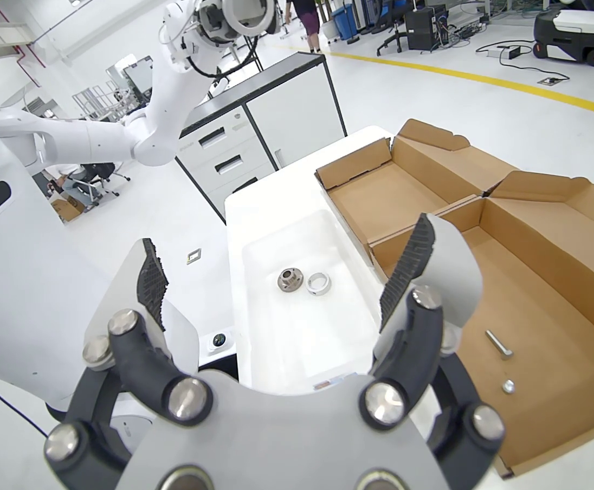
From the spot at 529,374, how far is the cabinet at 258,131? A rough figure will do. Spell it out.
One hundred eight centimetres
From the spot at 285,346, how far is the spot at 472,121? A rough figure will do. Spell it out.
Two hundred twelve centimetres
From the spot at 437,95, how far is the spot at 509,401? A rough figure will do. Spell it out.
Two hundred sixty centimetres
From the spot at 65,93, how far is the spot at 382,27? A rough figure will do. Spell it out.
Six hundred forty-four centimetres
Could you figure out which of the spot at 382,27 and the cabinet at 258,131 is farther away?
The spot at 382,27
